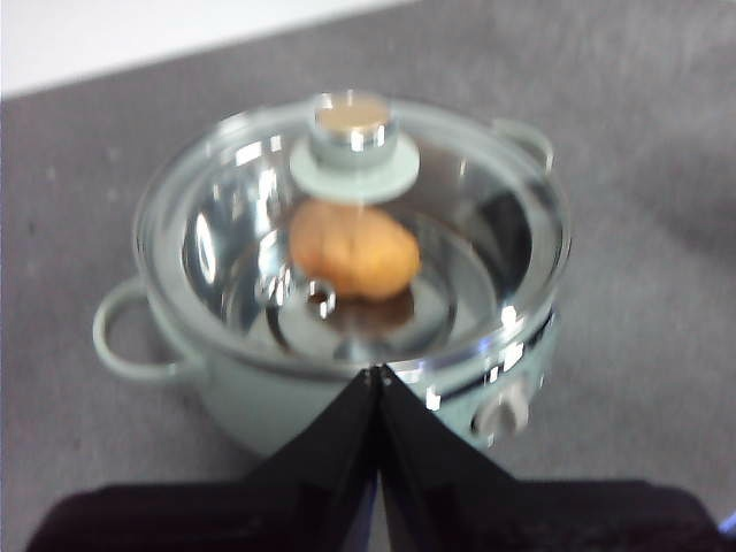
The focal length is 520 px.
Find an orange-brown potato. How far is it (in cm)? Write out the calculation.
Pixel: (354, 248)
Endpoints: (289, 243), (420, 260)
Apparent size = √((420 - 289)² + (260 - 243)²) = 132 px
Real size ≈ 9.0 cm
Distance from the camera = focal length · real size / apparent size = 520 · 9.0 / 132 = 35.5 cm
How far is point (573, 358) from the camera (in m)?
0.395
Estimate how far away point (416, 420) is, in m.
0.099
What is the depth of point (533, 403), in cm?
37.2
